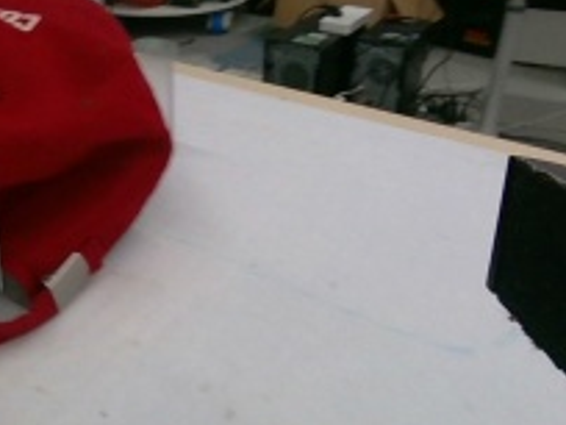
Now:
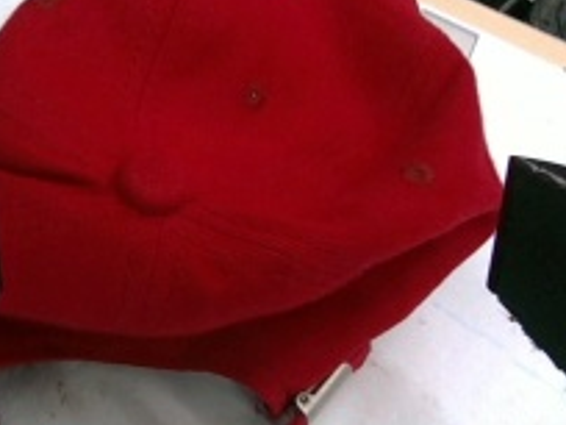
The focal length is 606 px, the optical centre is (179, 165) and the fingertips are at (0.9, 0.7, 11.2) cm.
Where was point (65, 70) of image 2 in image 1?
out of view
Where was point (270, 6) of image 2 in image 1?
[4, 43]
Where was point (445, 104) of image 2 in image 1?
[111, 75]
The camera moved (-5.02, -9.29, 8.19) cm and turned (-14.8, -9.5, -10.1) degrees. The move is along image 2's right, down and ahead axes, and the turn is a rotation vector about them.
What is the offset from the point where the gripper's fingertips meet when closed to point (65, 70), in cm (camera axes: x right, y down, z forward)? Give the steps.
In image 1: out of view, so can't triangulate
Estimated depth ≈ 15.4 cm
Right of the camera = (x - centre x) × depth / focal length = (65 - 179) × 15.4 / 606 = -2.9 cm
Down from the camera = (y - centre y) × depth / focal length = (70 - 165) × 15.4 / 606 = -2.4 cm
From the fingertips = (right, down, depth) - fingertips = (-2.9, -2.4, 15.4) - (0.9, 0.7, 11.2) = (-3.8, -3.1, 4.2) cm
Between the fingers? no
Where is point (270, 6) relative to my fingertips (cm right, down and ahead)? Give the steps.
In image 1: (4, 43)
Lens distortion: small
Corrected for the turn = (4, 43) rotated by (14.8, 9.5, 10.1) degrees = (137, -148)
Shift in y = -148 - 6 = -154 px
Pixels from centre = -148 - 165 = -313 px
Depth = (focal length × move down - pixels from centre × move ahead) / shift = (606 × (-9.29) - (-313) × 8.19) / (-154) = (-5629.74 - (-2563.47)) / (-154) = -3066.27 / (-154) = 19.9 cm
Right of the camera = (x - centre x) × depth / focal length = (270 - 179) × 19.9 / 606 = 3.0 cm
Down from the camera = (y - centre y) × depth / focal length = (6 - 165) × 19.9 / 606 = -5.2 cm
From the fingertips = (right, down, depth) - fingertips = (3.0, -5.2, 19.9) - (0.9, 0.7, 11.2) = (2.1, -5.9, 8.7) cm
Between the fingers? no
